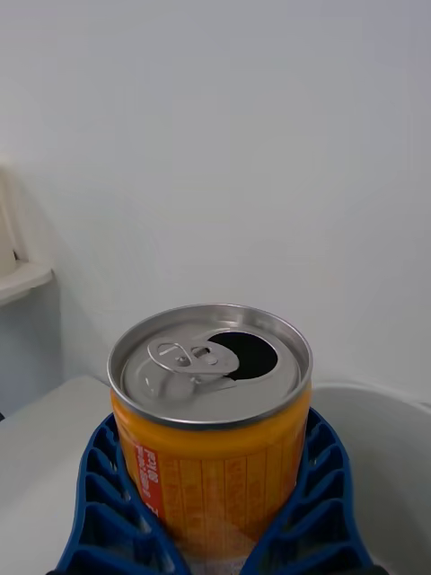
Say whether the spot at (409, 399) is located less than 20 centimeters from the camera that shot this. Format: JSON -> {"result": false}
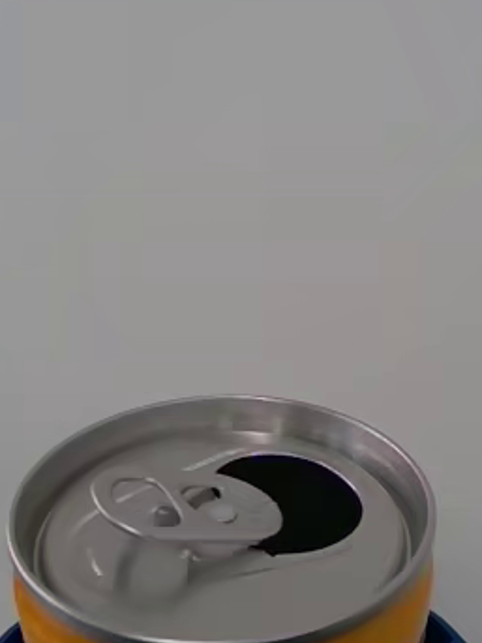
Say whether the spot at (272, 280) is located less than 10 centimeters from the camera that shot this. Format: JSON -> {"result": false}
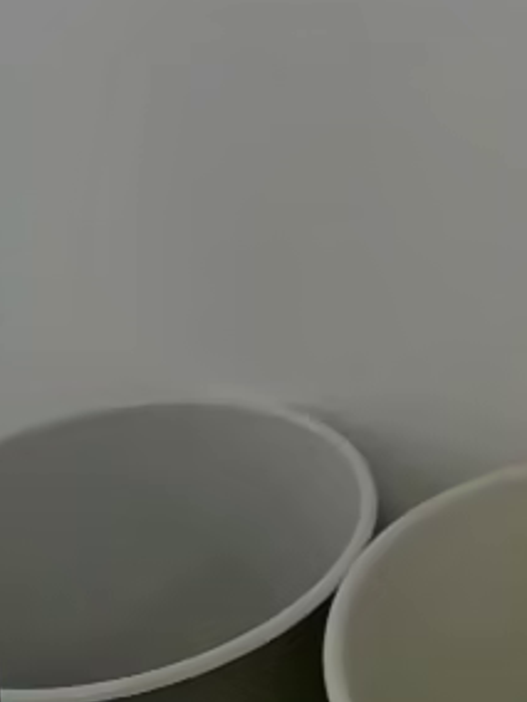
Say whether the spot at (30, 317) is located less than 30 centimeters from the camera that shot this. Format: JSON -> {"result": false}
